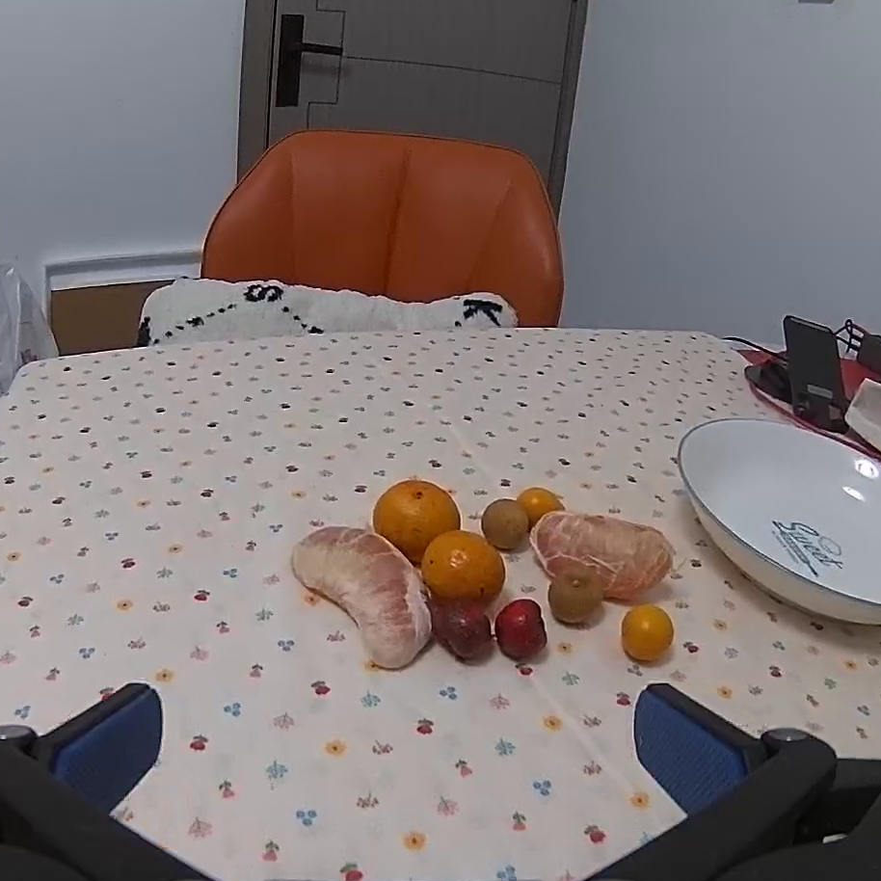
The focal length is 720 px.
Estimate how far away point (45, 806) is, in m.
0.072
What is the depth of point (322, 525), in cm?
38.7
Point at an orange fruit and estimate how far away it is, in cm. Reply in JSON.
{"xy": [411, 513], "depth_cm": 35.2}
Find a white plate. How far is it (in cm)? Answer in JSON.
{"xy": [813, 517], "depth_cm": 43.1}
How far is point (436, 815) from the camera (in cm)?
24.5
